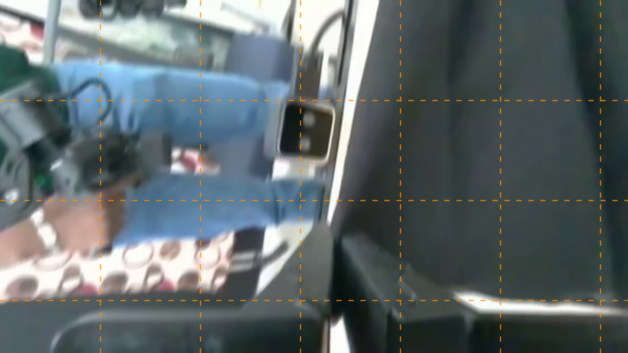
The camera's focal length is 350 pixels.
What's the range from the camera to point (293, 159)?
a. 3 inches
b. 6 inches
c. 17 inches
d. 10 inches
d. 10 inches
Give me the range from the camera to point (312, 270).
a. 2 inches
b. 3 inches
b. 3 inches
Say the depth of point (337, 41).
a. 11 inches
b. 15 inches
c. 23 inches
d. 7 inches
a. 11 inches
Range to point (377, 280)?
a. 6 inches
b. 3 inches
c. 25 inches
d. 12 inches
b. 3 inches
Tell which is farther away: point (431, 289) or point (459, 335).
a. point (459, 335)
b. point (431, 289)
b. point (431, 289)
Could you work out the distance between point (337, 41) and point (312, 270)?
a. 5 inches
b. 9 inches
b. 9 inches
